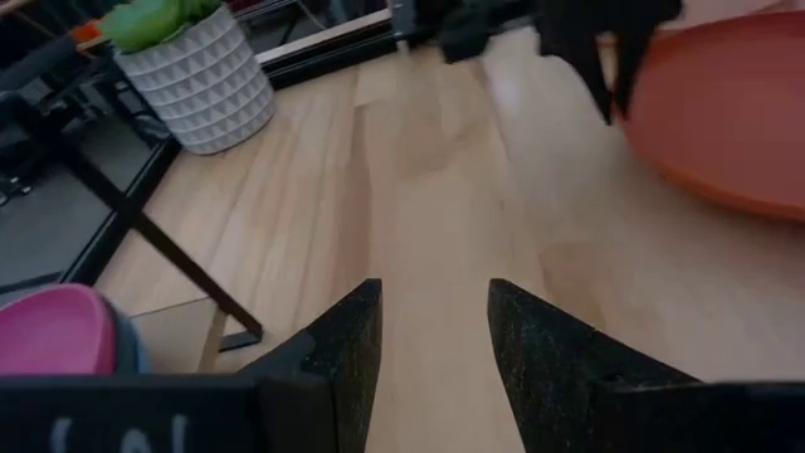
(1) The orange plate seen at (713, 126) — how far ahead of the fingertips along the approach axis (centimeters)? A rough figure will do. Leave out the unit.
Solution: 18
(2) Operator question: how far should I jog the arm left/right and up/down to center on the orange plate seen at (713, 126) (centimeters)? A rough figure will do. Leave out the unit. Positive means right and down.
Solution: [19, -3]
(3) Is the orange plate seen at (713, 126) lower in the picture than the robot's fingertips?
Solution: no
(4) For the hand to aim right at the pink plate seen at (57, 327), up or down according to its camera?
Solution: down
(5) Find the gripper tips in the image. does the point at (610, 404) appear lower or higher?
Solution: lower
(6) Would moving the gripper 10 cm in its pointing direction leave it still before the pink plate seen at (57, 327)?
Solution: no
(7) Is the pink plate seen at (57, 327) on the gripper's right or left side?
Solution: left
